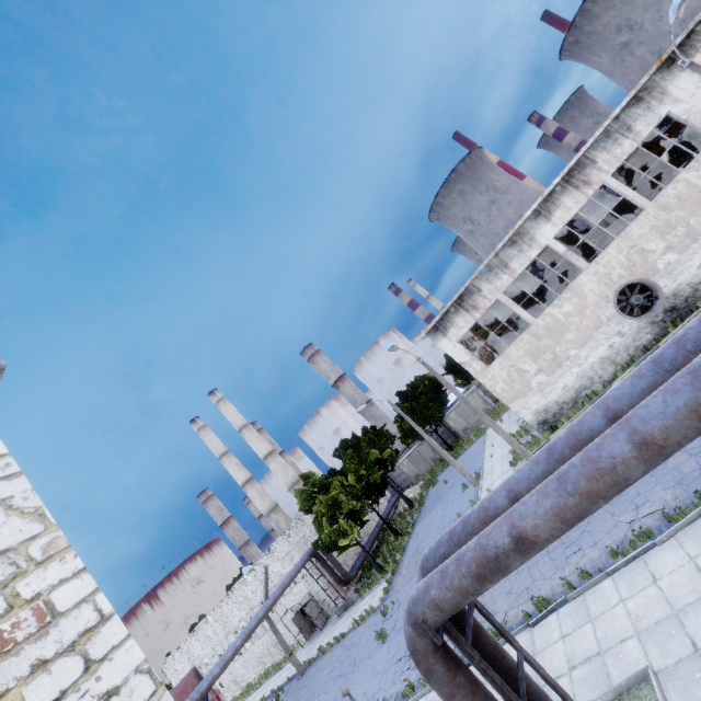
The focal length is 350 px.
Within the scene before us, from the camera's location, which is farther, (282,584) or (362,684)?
(282,584)

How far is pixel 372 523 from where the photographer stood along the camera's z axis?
40750 mm

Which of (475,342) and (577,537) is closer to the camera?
(577,537)

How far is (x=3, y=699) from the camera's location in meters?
2.50

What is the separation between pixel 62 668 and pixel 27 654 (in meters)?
0.28

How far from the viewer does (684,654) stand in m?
7.15

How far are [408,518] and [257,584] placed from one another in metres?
15.7

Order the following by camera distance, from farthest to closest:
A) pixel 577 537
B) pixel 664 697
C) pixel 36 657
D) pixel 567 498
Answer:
pixel 577 537
pixel 664 697
pixel 567 498
pixel 36 657

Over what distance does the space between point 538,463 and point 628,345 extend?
63.5ft

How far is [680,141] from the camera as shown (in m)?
24.3

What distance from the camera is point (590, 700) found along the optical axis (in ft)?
25.5

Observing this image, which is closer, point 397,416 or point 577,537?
point 577,537

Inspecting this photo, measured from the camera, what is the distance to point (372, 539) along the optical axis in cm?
3550

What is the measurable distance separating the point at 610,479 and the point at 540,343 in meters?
19.5

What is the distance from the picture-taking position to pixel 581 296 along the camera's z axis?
20438 mm

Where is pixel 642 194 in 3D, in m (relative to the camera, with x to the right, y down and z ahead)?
(27.66, -14.79, 33.22)

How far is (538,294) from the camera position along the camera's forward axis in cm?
4172

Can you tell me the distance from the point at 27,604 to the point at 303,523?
115ft

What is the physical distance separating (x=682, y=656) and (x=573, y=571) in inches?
173

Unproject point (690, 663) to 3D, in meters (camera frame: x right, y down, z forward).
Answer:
(6.74, 6.20, 6.95)

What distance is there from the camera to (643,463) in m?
3.96

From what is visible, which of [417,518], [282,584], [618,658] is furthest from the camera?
[417,518]

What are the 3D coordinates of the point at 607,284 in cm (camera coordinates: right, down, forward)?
(1458, -376, 1989)
